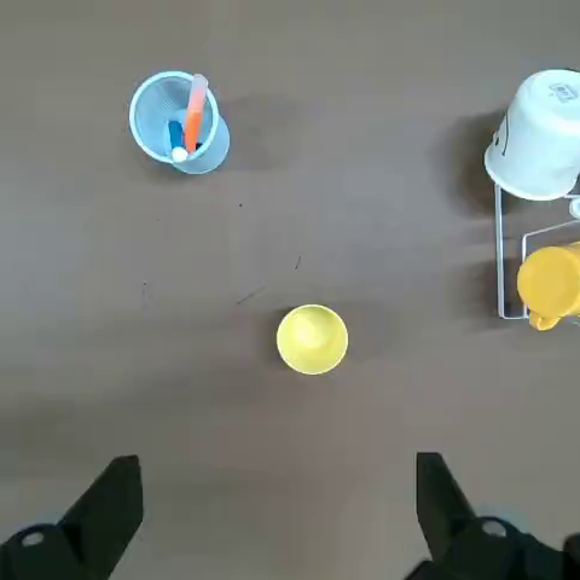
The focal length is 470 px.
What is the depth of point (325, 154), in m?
0.56
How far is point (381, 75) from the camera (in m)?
0.55
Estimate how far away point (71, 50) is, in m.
0.55
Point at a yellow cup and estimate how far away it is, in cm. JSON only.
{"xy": [312, 338], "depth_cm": 55.7}
